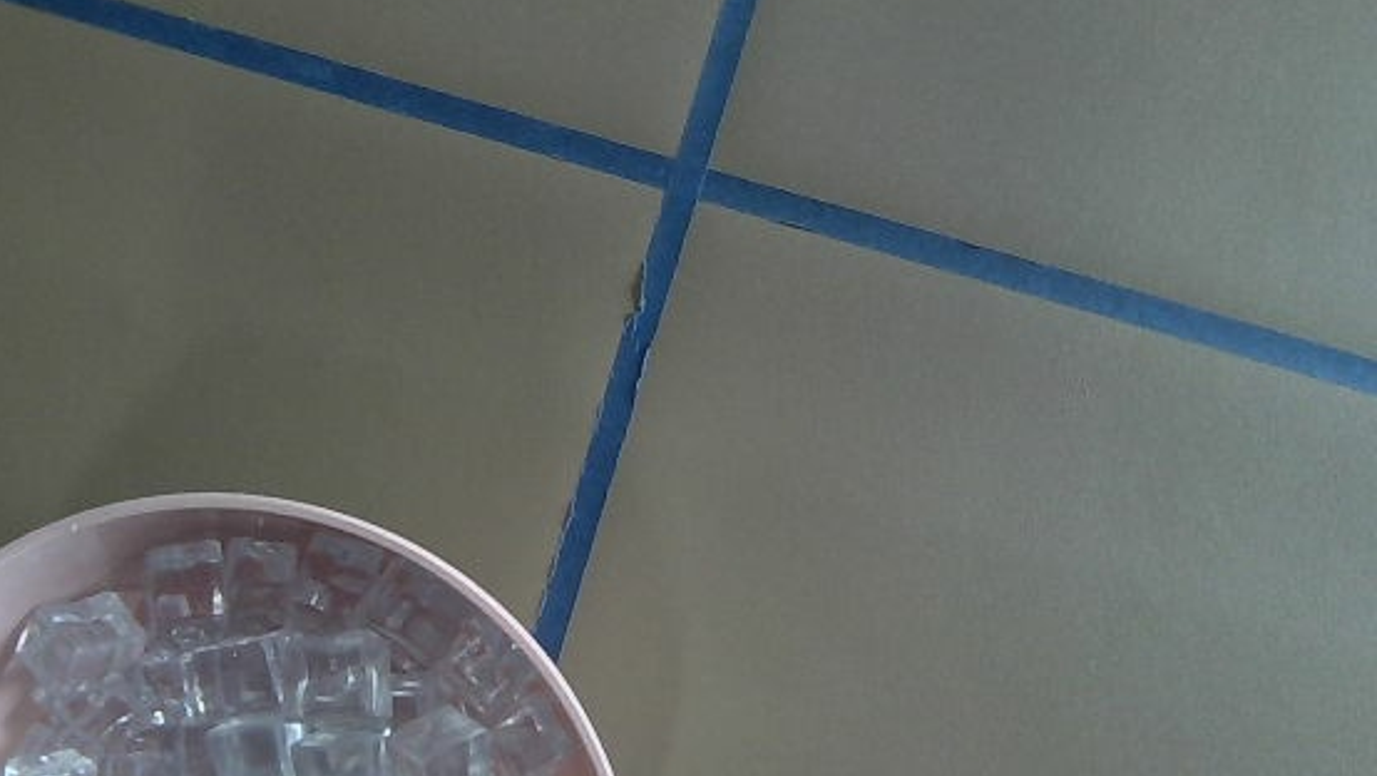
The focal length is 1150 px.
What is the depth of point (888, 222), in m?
0.355
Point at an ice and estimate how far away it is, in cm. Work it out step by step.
Position in the image: (441, 749)
Edges: (396, 771), (487, 758)
Apparent size = √((487 - 396)² + (771 - 758)²) = 92 px
Actual size ≈ 2.5 cm
Depth = focal length · actual size / apparent size = 1150 · 2.5 / 92 = 31.2 cm
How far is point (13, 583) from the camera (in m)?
0.288
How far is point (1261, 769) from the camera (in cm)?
35.8
